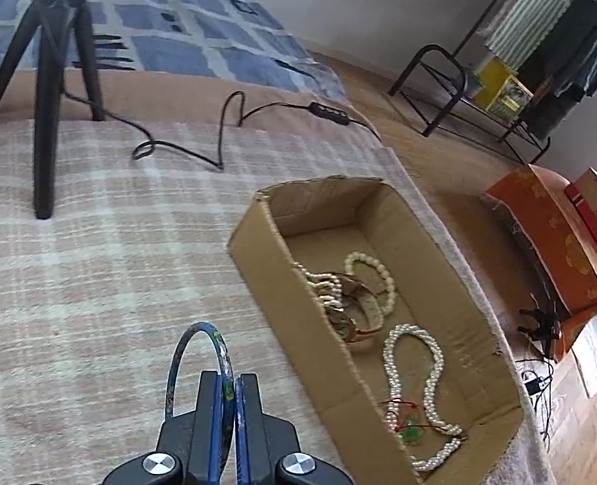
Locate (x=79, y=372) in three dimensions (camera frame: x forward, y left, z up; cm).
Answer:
(19.9, 12.6, -7.4)

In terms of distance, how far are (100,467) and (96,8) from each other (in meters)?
0.674

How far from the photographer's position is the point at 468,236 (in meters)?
1.391

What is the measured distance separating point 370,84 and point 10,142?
1867mm

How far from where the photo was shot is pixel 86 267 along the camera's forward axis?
0.242 meters

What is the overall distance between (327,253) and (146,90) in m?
0.263

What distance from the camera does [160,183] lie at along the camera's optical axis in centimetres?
32.4

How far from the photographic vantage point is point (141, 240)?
0.279 meters

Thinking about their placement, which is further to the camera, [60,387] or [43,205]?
[43,205]

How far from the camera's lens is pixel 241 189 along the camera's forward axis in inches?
14.61

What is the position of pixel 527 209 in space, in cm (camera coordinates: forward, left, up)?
(150.7, -98.1, 16.0)

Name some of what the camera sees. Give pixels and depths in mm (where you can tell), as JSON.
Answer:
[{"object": "black tripod", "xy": [47, 87], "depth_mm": 218}, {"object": "cardboard box", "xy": [275, 288], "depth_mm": 273}, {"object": "thin dark blue bangle", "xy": [187, 355]}]

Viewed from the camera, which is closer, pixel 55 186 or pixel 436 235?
pixel 55 186

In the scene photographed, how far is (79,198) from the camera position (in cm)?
27.4

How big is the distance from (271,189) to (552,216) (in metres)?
1.566

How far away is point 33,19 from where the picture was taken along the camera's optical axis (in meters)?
0.207

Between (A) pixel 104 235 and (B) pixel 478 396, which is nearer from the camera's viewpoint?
(A) pixel 104 235

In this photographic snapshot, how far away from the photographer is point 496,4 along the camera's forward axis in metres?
1.454
